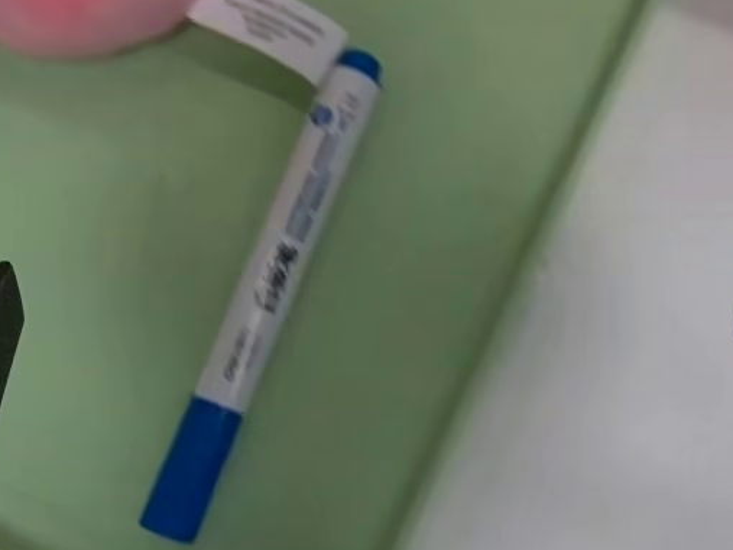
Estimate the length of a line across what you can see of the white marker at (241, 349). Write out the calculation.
Actual size ~ 14.4 cm
Edge pixels: (164, 536), (364, 52)
Size in the image = sqrt((364 - 164)**2 + (536 - 52)**2) = 524 px
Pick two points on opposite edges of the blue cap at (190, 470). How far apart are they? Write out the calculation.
Actual size ~ 3.8 cm
Edge pixels: (165, 536), (217, 405)
Size in the image = sqrt((217 - 165)**2 + (536 - 405)**2) = 141 px
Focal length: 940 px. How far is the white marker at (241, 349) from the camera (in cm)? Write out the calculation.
Distance from the camera = focal length * actual size / size in the image = 940 * 14.4 / 524 = 25.8 cm
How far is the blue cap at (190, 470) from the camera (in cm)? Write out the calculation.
Distance from the camera = focal length * actual size / size in the image = 940 * 3.8 / 141 = 25.3 cm
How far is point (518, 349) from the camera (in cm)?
26.2
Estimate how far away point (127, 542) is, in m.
0.26
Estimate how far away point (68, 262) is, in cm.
27.9
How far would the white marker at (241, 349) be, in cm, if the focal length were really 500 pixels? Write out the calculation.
Distance from the camera = focal length * actual size / size in the image = 500 * 14.4 / 524 = 13.7 cm
